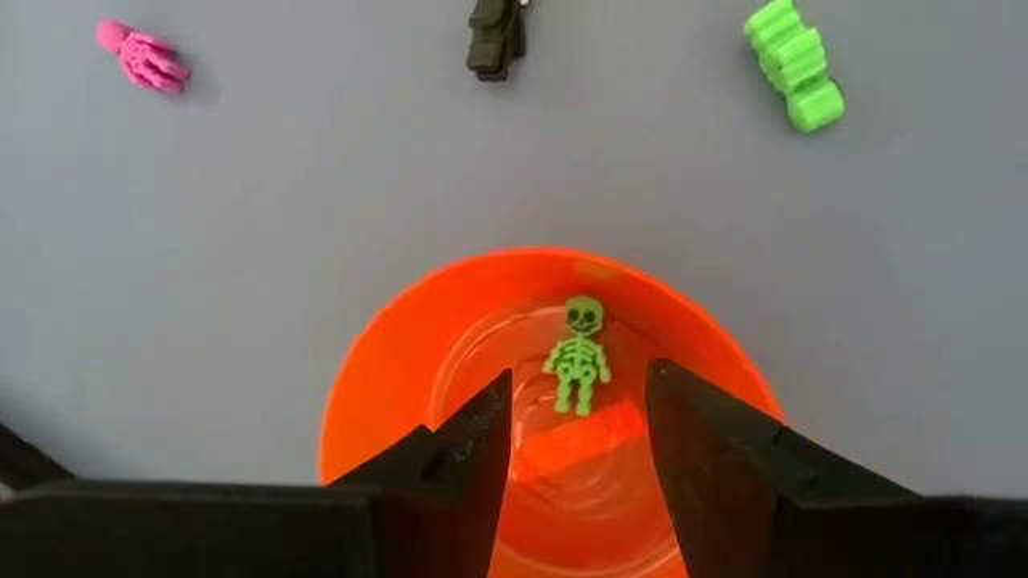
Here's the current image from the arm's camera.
If the green skeleton at (575, 362) were shoved sideways into the small pink trinket at (151, 66), which side of the green skeleton at (575, 362) would take the hit, right or left, as the camera sees it?
Answer: Left
With 12 o'clock as straight ahead, which is closer to the direction of the small pink trinket at (151, 66) for a viewer at the camera looking where it looks: 3 o'clock or 9 o'clock?
Answer: 9 o'clock
